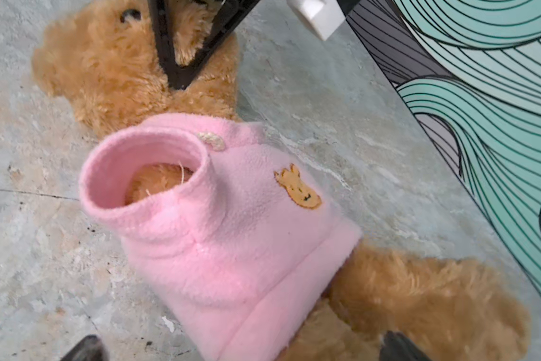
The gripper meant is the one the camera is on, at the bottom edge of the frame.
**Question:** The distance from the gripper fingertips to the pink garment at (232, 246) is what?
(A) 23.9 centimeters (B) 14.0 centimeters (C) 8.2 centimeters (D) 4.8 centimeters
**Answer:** D

